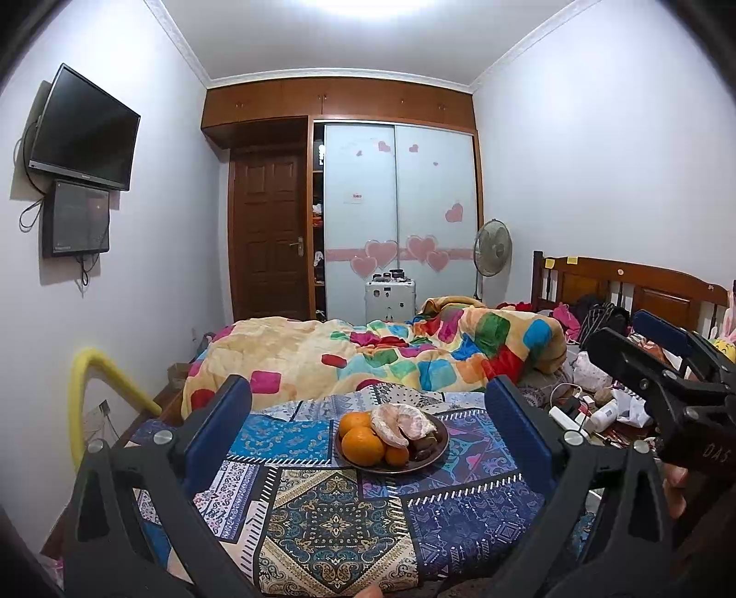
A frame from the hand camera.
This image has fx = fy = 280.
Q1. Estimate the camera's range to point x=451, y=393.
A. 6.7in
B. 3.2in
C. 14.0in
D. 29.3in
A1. D

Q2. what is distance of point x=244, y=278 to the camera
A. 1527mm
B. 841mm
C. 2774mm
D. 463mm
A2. C

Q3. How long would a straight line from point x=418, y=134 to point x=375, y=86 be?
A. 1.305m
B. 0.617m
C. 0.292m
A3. B

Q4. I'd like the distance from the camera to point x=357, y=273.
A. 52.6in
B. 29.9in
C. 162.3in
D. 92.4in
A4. D

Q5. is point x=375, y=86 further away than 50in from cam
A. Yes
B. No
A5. A

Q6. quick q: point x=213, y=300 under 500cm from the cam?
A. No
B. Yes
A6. B

